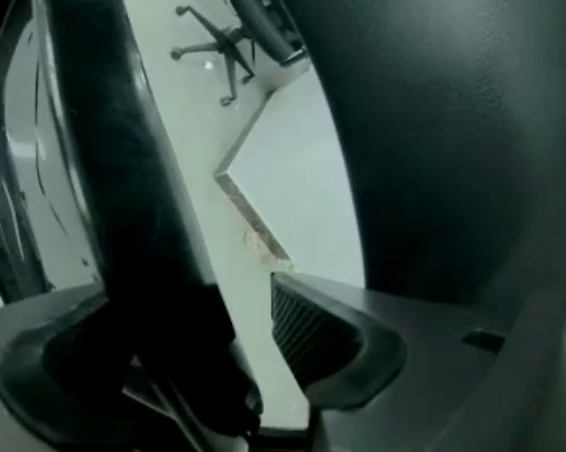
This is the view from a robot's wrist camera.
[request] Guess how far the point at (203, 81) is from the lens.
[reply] 107.6 centimetres
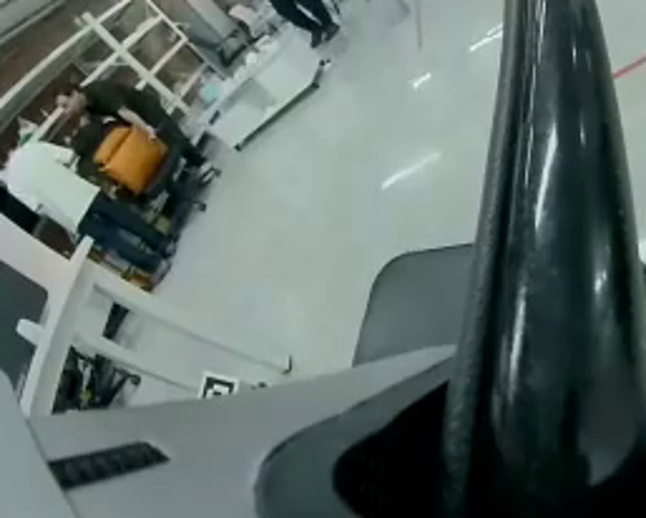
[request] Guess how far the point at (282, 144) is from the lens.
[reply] 274.8 centimetres
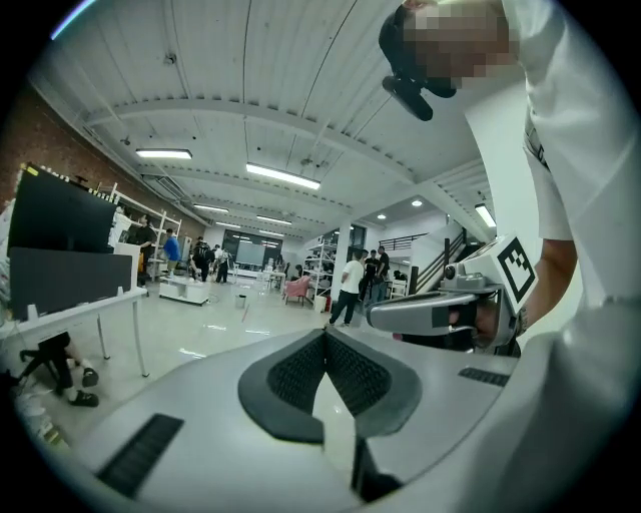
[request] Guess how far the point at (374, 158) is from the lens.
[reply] 182.7 centimetres
